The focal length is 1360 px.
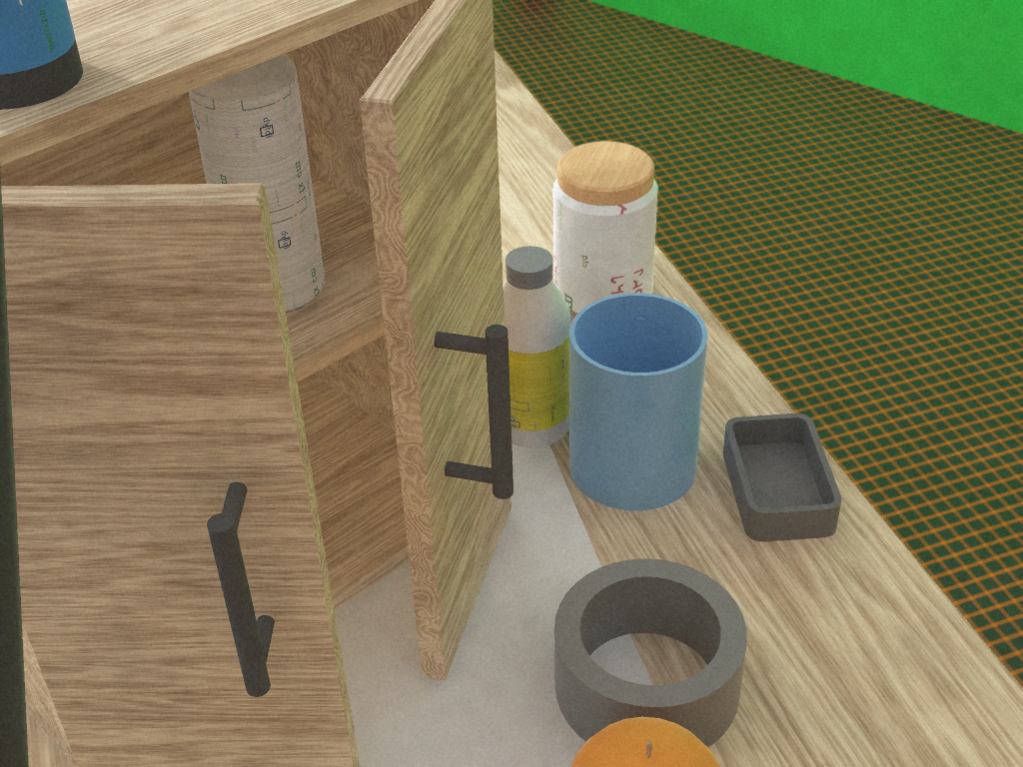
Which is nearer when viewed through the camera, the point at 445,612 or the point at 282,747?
the point at 282,747

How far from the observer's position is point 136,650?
63.9 cm

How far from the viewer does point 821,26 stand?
3231 mm

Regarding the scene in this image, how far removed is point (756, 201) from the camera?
9.334 ft

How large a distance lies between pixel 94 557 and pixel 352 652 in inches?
8.79

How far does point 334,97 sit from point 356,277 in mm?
110

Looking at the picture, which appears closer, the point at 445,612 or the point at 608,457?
the point at 445,612

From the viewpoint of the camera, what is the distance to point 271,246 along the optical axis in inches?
19.79

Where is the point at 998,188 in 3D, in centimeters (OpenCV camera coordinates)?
(102.8, -41.2, 285.9)

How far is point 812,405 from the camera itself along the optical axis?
7.638ft

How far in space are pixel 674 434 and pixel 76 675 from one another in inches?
14.91

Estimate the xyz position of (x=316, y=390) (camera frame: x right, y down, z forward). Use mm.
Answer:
(-138, 5, 955)

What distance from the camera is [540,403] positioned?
89.6cm

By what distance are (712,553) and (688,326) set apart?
14.3cm

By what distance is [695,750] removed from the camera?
0.648 m

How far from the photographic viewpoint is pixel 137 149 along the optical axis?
0.850m

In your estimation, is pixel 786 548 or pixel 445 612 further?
pixel 786 548
